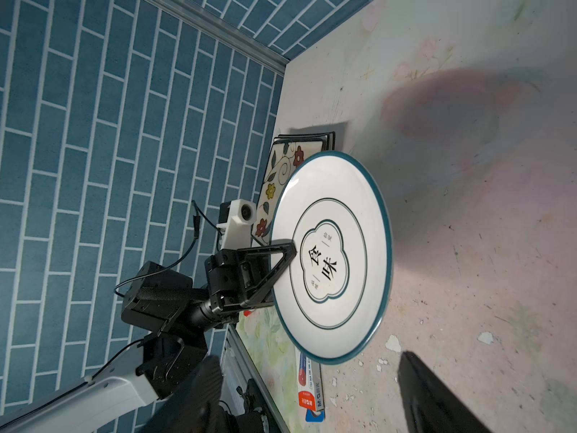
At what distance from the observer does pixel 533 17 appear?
212mm

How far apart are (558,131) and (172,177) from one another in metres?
0.677

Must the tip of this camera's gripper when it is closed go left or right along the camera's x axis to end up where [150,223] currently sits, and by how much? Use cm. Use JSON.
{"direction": "left", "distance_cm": 34.2}

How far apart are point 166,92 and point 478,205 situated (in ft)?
2.162

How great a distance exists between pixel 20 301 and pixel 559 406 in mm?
839

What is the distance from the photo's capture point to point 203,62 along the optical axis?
636 mm

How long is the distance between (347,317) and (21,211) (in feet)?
2.175

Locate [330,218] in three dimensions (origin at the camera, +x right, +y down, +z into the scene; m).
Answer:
(0.042, 0.003, 0.234)

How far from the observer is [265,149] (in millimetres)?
739

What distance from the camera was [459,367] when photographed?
0.217m

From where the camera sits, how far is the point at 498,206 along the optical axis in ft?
0.693

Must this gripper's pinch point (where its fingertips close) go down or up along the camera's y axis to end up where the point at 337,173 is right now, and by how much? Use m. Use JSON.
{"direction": "up", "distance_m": 0.090}

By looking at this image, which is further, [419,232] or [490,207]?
[419,232]

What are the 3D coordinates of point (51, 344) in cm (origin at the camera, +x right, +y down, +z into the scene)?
(-52.3, 26.6, 57.0)

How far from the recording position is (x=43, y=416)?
27.1 centimetres

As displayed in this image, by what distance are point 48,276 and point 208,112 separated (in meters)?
0.492

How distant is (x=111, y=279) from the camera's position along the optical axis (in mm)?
605

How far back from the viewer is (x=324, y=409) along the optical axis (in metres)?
0.361

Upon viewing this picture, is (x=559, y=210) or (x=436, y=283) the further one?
(x=436, y=283)

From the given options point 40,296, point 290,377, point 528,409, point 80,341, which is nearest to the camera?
point 528,409

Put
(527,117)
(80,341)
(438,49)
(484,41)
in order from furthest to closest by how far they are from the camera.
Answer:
(80,341)
(438,49)
(484,41)
(527,117)

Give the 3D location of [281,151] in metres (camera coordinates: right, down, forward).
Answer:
(-0.012, -0.129, 0.537)

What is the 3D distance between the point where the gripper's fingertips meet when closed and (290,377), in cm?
42.4

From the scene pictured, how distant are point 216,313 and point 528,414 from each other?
29.0cm

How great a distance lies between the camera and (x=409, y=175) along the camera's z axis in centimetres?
29.6

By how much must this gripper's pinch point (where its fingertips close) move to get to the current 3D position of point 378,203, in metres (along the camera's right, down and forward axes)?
(0.060, -0.063, 0.082)
